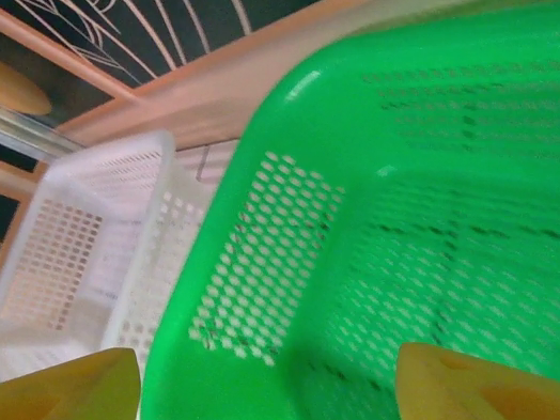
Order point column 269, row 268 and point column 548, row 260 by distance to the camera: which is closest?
point column 548, row 260
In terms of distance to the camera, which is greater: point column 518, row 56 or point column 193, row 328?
point column 193, row 328
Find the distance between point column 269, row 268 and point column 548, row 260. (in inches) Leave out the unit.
6.2
